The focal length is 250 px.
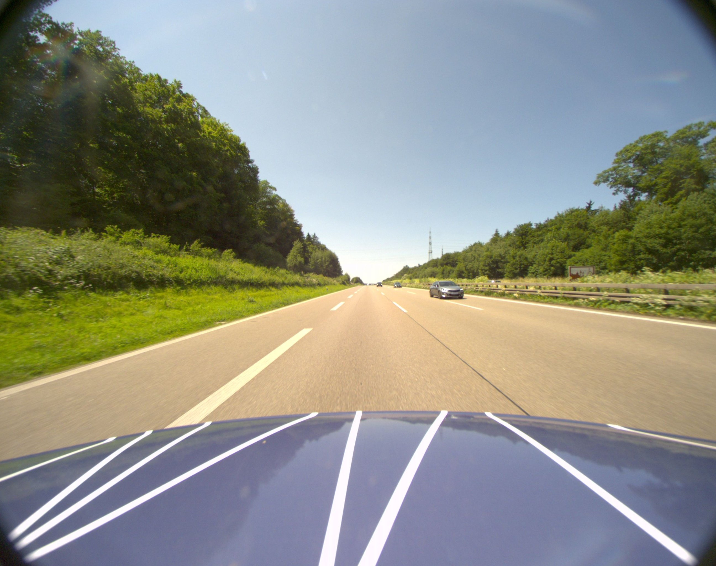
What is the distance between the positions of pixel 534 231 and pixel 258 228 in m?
82.9

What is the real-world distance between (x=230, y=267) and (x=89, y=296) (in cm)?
1427

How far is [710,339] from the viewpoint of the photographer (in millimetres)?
6288

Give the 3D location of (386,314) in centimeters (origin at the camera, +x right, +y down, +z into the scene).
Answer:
(137, 142, 1268)

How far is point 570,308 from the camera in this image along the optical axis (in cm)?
1242

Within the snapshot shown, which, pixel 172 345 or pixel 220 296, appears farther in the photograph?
pixel 220 296

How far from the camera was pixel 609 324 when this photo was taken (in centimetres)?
833

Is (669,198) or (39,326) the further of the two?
(669,198)

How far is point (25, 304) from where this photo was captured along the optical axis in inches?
327

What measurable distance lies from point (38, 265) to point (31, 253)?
29.4 inches

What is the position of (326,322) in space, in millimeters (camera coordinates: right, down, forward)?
(-1416, 1557, 10780)

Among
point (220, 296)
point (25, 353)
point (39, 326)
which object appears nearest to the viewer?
point (25, 353)

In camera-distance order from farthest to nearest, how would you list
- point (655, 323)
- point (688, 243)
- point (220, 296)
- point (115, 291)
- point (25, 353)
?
point (688, 243) → point (220, 296) → point (115, 291) → point (655, 323) → point (25, 353)

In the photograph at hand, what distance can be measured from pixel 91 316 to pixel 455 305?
1721cm

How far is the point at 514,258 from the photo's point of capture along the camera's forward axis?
66602 millimetres

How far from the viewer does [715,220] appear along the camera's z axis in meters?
31.7

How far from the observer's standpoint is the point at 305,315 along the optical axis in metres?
13.5

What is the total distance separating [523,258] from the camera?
6529cm

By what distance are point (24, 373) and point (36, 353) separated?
1.00 metres

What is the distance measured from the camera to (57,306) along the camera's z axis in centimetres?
899

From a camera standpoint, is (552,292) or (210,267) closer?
(552,292)

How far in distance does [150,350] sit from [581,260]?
62621 millimetres

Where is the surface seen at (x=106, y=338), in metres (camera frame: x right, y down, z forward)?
(-8.19, 1.71, 8.14)
